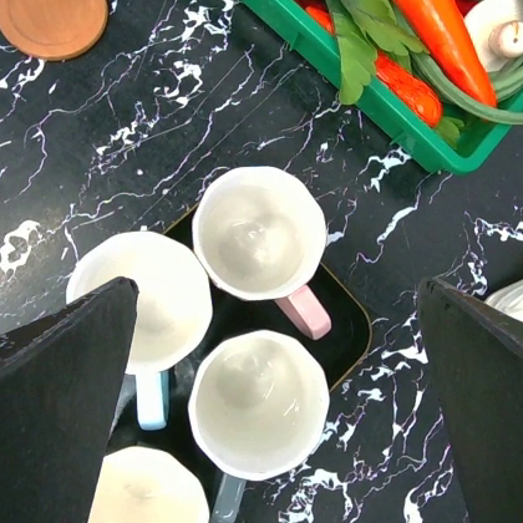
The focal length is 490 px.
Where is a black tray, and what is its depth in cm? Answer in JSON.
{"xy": [341, 349], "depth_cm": 40.8}
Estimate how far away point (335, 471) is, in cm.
39.7
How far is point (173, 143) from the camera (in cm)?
41.8
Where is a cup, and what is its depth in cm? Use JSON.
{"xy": [260, 235], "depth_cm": 34.3}
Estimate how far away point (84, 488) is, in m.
0.109
